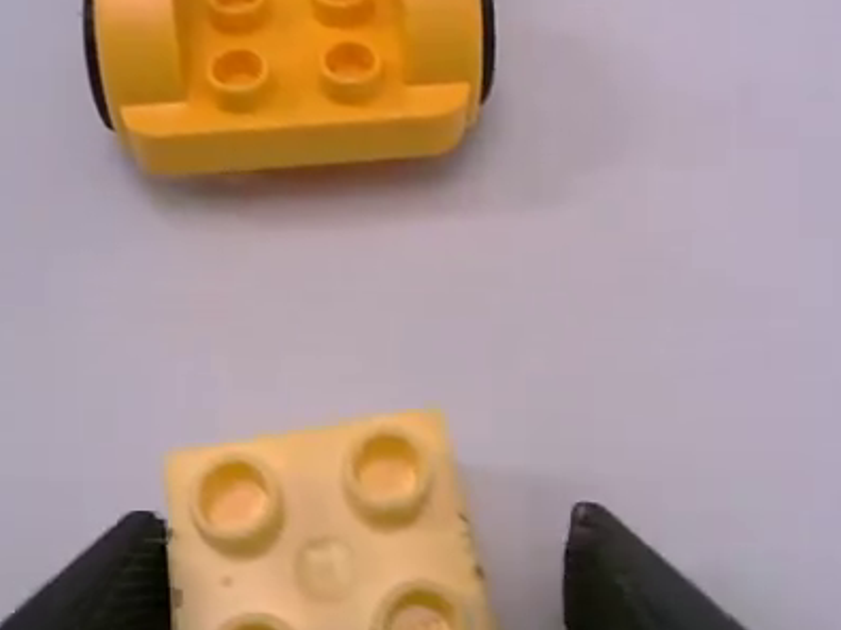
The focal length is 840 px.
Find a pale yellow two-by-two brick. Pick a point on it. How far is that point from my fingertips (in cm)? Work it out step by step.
Where the fingertips would meet: pixel (364, 554), depth: about 9.5 cm
Pale yellow two-by-two brick: pixel (324, 601), depth: about 8.3 cm
Forward = object depth - fingertip depth = 8.3 - 9.5 = -1.2 cm
Right of the fingertips: about -0.4 cm
Down from the fingertips: about 0.0 cm
Distance = sqrt(forward^2 + right^2 + down^2) = sqrt((-1.2)^2 + (-0.4)^2 + 0.0^2) = 1.3 cm
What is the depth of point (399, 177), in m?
0.14
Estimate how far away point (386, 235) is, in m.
0.13
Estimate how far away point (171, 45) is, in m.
0.12
